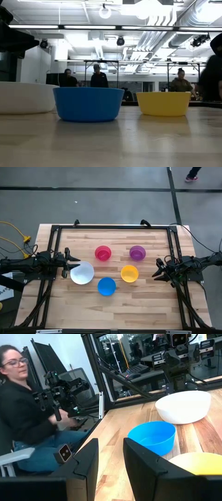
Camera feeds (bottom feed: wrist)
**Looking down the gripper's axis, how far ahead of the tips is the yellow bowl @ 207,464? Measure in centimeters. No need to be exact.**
11cm

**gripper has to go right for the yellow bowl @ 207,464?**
yes

